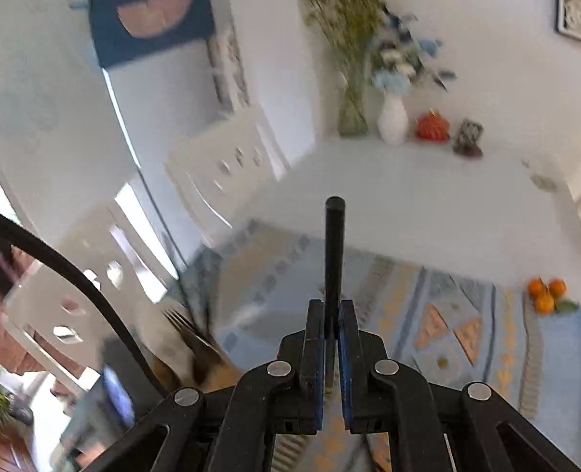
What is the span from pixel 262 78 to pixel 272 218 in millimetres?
509

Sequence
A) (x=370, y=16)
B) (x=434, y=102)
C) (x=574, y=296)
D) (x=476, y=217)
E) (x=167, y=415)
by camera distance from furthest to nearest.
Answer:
1. (x=434, y=102)
2. (x=370, y=16)
3. (x=476, y=217)
4. (x=574, y=296)
5. (x=167, y=415)

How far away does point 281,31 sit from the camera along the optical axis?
0.713 metres

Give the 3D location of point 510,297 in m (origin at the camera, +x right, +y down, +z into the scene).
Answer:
(0.357, 0.104, 0.382)

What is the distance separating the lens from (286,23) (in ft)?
2.252

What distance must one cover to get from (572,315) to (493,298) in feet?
0.525

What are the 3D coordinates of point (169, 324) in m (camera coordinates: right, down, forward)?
(-0.130, 0.093, 0.288)

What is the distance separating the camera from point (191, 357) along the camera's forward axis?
308mm

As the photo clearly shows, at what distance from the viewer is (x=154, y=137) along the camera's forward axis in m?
0.999

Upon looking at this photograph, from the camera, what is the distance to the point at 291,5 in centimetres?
63.9

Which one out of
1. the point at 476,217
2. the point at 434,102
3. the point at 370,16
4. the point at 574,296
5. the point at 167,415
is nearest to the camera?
the point at 167,415

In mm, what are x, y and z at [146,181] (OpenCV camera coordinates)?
(-558, -204, 1035)

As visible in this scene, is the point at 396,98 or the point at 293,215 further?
the point at 396,98

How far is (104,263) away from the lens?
536 millimetres

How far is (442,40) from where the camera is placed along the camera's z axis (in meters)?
0.621

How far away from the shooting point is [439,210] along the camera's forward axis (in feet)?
1.899

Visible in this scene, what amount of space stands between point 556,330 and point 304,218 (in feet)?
1.742

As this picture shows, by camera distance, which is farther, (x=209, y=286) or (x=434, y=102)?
(x=434, y=102)

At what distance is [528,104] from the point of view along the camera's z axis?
59.3cm

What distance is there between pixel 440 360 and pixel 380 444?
0.138 metres

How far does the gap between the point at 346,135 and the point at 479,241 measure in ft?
1.916

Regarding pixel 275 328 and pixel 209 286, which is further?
pixel 209 286

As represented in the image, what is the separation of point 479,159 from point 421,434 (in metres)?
0.883
